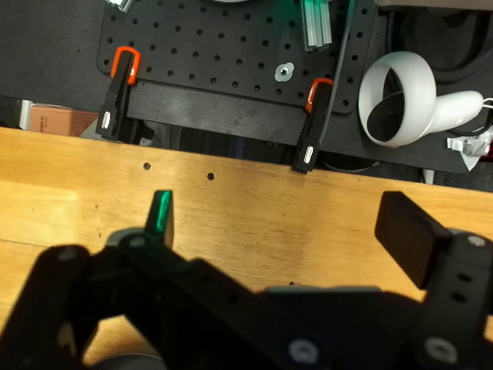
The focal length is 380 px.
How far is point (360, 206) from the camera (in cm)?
46.1
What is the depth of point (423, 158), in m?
0.445
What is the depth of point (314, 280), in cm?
47.0
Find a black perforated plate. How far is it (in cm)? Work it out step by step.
Position in the image: (213, 45)
Edges: (98, 52), (338, 52)
Apparent size = 338 - 98 = 240 px
Physical size ≈ 28.6 cm
Distance = focal length * physical size / apparent size = 380 * 28.6 / 240 = 45.3 cm
